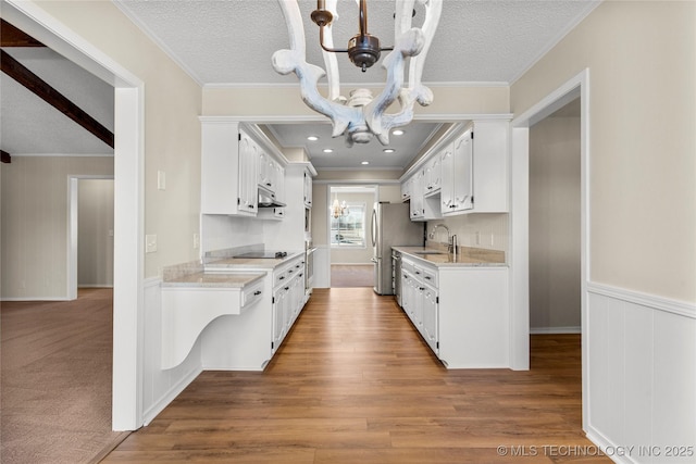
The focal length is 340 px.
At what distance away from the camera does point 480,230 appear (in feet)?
12.0

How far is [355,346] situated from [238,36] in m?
2.96

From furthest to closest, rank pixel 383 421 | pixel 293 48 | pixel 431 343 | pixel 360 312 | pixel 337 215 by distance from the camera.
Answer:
1. pixel 337 215
2. pixel 360 312
3. pixel 431 343
4. pixel 383 421
5. pixel 293 48

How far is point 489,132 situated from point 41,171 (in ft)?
23.5

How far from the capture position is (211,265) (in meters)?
3.02

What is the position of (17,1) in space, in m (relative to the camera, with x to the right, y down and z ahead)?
(-1.34, -0.94, 1.37)

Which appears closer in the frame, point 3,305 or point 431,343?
point 431,343

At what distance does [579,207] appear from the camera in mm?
4000

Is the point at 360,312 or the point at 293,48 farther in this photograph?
the point at 360,312

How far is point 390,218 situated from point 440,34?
4.22 metres

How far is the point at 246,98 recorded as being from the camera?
312 centimetres

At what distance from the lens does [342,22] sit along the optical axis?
2.17 metres

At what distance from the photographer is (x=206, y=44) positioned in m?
2.43

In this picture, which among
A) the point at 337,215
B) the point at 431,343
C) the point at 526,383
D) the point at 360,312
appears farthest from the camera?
the point at 337,215

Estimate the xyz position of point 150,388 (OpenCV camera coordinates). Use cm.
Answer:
(-130, 103, 222)

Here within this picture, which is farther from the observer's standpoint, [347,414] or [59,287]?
[59,287]

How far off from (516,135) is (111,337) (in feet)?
15.7

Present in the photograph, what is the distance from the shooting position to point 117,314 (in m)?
2.08

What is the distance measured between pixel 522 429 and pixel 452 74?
8.89 ft

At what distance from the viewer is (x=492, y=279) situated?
3045 millimetres

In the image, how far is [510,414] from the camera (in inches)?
88.4

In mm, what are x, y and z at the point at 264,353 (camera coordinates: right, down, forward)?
(-735, 1075, 2977)

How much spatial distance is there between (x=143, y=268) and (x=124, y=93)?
3.61 feet
